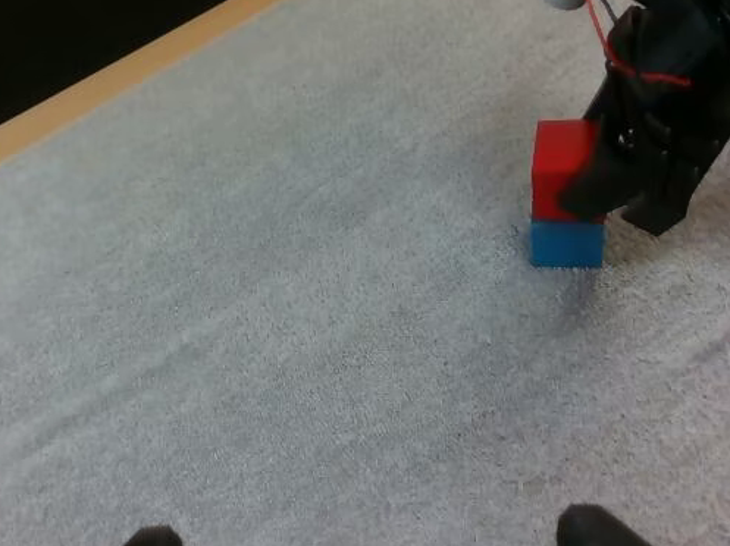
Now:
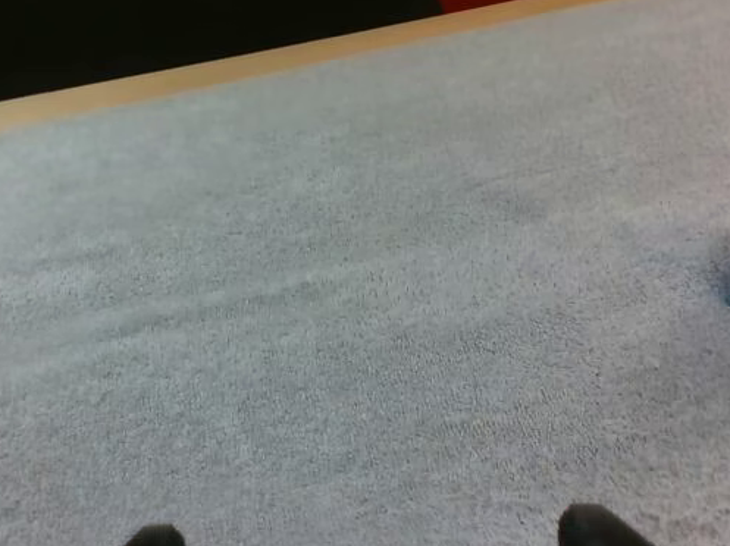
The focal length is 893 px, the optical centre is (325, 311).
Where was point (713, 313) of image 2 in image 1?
[521, 276]
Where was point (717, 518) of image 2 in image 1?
[560, 468]
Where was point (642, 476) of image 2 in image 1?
[498, 447]
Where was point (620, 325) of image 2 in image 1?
[452, 310]
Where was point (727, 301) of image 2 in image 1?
[530, 261]
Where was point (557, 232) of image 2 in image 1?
[382, 229]
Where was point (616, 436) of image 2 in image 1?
[471, 417]
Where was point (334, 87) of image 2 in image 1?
[145, 118]
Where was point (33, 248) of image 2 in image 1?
out of view
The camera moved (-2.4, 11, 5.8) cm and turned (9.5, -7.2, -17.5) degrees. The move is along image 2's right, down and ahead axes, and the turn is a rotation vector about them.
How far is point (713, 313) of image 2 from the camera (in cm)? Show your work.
Match in image 1: (521, 276)
Lens distortion: small
Without the rotation = (521, 276) rotated by (-9.5, 7.2, 17.5) degrees = (623, 506)
Disparity in y = 506 − 313 = 193 px
Pixels from centre = 506 − 311 = 195 px
Depth = (focal length × move down − pixels from centre × move ahead) ÷ disparity = (893 × 11 − 195 × 5.8) ÷ 193 = (9823 − 1131) ÷ 193 = 8692 ÷ 193 = 45.0 cm
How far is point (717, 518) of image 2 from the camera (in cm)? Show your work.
Match in image 1: (560, 468)
Lens distortion: small
Without the rotation = (560, 468) rotated by (-9.5, 7.2, 17.5) degrees = (611, 723)
Disparity in y = 723 − 518 = 205 px
Pixels from centre = 723 − 311 = 412 px
Depth = (focal length × move down − pixels from centre × move ahead) ÷ disparity = (893 × 11 − 412 × 5.8) ÷ 205 = (9823 − 2389.6) ÷ 205 = 7433.4 ÷ 205 = 36.3 cm
